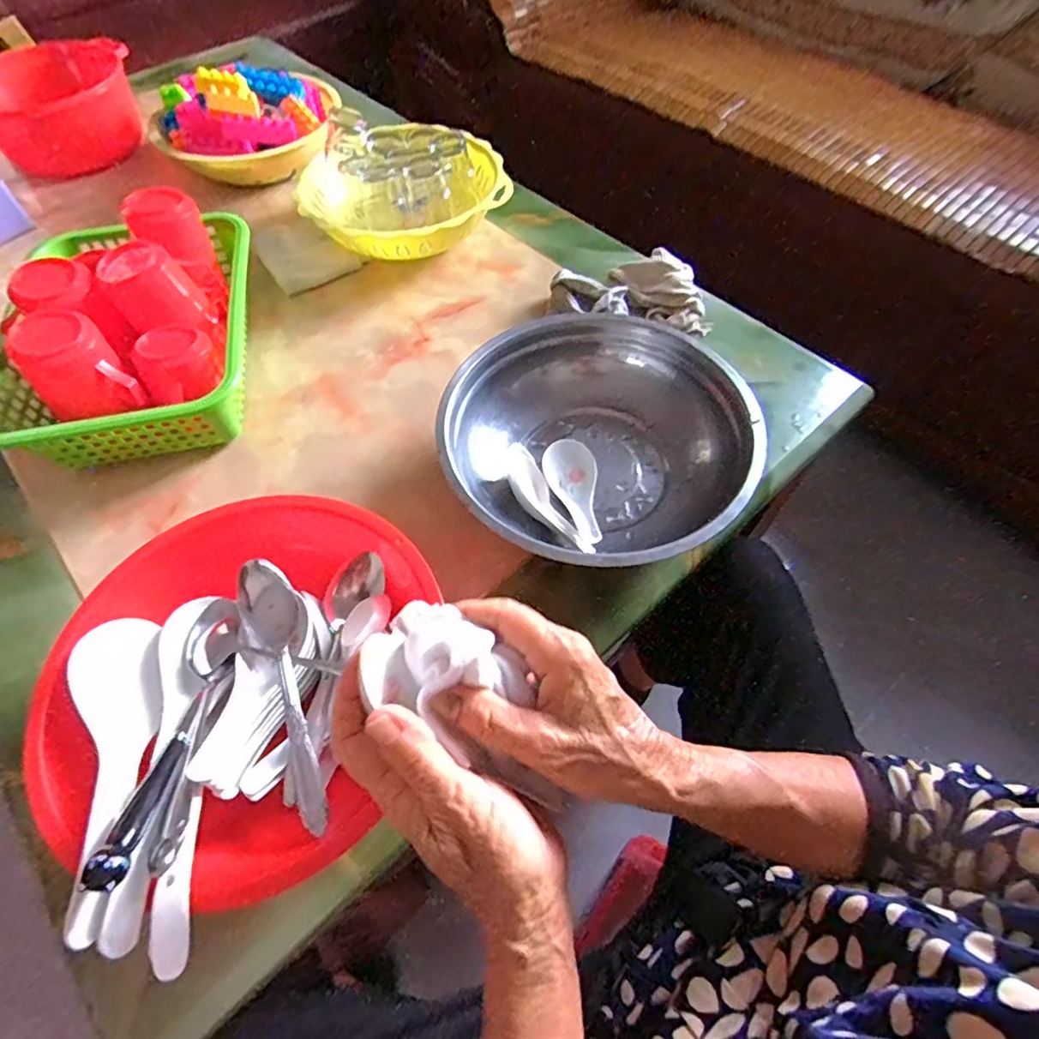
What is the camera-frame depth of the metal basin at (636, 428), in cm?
48.9
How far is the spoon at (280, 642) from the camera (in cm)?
36.5
